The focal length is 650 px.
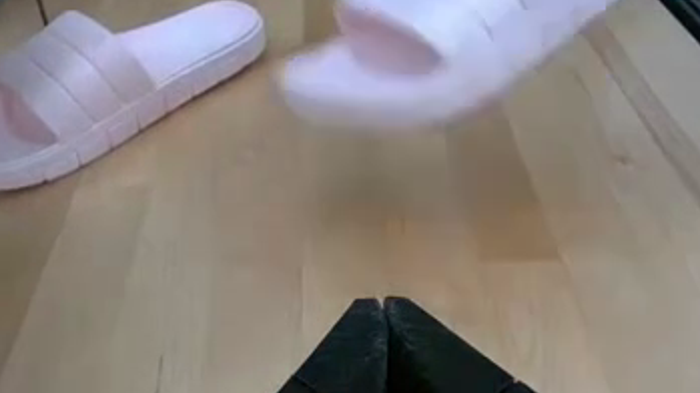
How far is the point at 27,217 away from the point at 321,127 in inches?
7.70

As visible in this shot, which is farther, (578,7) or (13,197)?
(13,197)

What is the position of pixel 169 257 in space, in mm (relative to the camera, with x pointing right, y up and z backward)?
(-99, -34, -351)

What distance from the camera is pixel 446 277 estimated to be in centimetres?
34.4

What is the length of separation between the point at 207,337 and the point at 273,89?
0.23 metres

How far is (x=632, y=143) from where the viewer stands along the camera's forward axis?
440mm

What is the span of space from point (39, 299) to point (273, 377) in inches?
5.24

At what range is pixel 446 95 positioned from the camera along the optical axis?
299mm

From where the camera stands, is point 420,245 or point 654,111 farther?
point 654,111

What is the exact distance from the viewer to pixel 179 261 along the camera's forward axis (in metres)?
0.35

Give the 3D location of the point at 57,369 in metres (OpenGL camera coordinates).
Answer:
(-0.137, -0.081, -0.295)

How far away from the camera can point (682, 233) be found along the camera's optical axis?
14.69 inches

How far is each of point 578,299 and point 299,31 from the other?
1.108 ft

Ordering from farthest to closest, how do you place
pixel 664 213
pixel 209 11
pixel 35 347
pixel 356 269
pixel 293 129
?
pixel 209 11
pixel 293 129
pixel 664 213
pixel 356 269
pixel 35 347

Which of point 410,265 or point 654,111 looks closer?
point 410,265

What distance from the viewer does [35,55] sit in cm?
40.7

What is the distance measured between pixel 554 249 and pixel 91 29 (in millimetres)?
316

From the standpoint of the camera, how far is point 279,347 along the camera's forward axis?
12.12 inches

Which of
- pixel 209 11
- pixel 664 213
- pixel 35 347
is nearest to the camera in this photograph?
pixel 35 347

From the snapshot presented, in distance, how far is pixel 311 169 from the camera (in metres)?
0.41

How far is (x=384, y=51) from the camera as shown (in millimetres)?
304

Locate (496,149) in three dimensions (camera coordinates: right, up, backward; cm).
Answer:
(9.5, 3.1, -43.2)

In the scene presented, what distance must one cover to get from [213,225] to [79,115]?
0.11 meters
